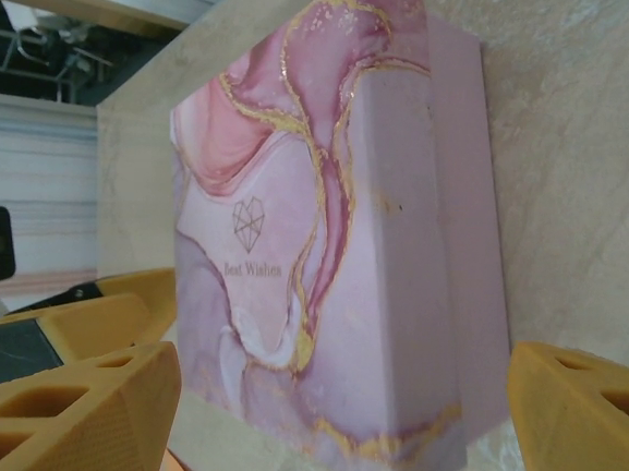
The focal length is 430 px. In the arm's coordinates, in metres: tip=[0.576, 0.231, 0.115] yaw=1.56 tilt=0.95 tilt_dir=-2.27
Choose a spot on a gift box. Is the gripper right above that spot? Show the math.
Gift box: pixel (339, 291)
Where the gripper would land: (530, 313)
Error right in the picture: about -0.026 m
Error up in the picture: about 0.012 m
Picture right, in the arm's axes = (cos(yaw), sin(yaw)) = (cos(1.56), sin(1.56)) = (0.011, 1.000)
Picture up, in the arm's axes = (-sin(yaw), cos(yaw)) = (-1.000, 0.011)
Move = error right * picture right + error up * picture up = -0.026 * (0.011, 1.000) + 0.012 * (-1.000, 0.011) = (-0.012, -0.026) m
Goal = tip + move = (0.576, 0.231) + (-0.012, -0.026) = (0.564, 0.205) m
Length of the move = sqrt((-0.012)^2 + (-0.026)^2) = 0.029 m
Lined up (within 0.02 m)? 0.029 >= 0.02, so no
